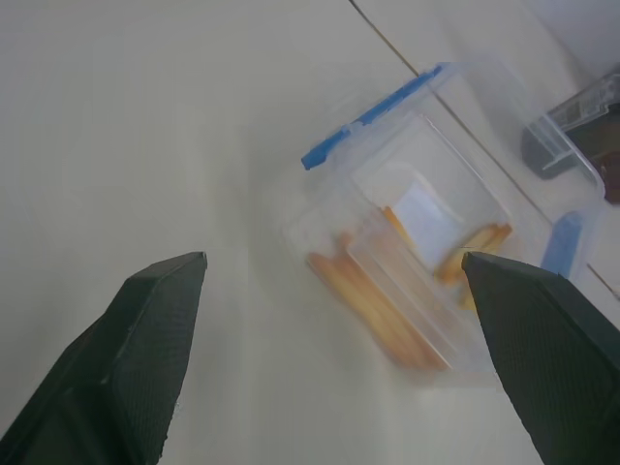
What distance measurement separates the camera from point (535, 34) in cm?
41.7

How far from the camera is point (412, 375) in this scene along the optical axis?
18.0cm

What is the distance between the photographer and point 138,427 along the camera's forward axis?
0.202 ft

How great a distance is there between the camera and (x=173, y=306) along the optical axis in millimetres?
78

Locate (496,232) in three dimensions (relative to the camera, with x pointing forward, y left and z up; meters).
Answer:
(0.258, -0.127, 0.001)

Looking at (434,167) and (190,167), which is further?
(434,167)

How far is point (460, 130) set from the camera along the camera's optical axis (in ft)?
0.931

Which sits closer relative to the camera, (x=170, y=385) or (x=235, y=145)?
(x=170, y=385)

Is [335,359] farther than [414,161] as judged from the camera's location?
No

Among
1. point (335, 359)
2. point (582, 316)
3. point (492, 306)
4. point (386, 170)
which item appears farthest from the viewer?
point (386, 170)

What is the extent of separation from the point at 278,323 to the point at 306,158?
83 millimetres

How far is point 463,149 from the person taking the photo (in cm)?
27.7

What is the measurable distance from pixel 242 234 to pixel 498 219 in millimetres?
187

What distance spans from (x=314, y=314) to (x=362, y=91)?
0.152m

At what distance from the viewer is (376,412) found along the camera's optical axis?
0.543 feet

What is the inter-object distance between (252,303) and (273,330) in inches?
0.56

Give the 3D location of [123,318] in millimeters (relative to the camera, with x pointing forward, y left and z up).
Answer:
(64, 32, -14)

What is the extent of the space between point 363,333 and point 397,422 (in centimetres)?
4.1

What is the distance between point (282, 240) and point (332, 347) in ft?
0.173

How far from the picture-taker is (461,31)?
1.116 ft

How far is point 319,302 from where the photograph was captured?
17.3 cm

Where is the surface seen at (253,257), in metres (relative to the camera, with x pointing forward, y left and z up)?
(0.167, 0.025, -0.010)

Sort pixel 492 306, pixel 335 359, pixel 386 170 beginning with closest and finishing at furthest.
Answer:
pixel 492 306
pixel 335 359
pixel 386 170
